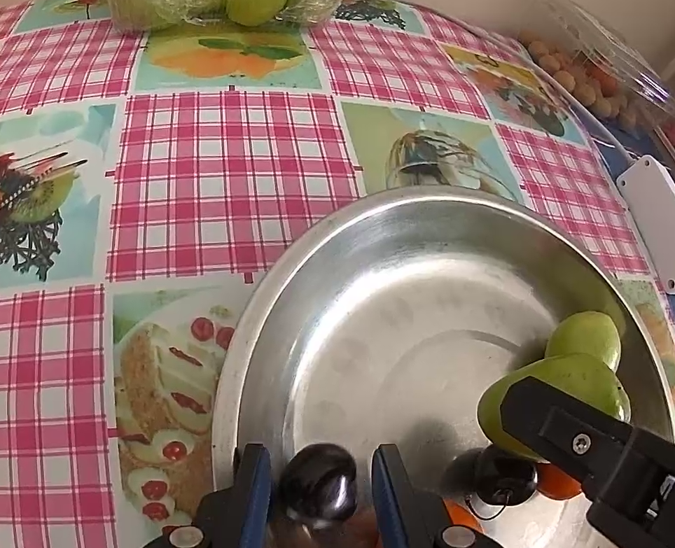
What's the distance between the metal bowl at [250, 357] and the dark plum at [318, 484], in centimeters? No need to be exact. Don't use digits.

four centimetres

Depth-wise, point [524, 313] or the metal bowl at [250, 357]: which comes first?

the metal bowl at [250, 357]

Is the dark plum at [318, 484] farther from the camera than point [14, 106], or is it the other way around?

point [14, 106]

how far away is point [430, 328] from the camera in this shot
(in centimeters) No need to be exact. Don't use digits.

nineteen centimetres

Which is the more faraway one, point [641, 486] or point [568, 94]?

point [568, 94]

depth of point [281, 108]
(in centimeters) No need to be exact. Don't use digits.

twenty-four centimetres

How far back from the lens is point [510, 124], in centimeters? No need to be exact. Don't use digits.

thirty-one centimetres

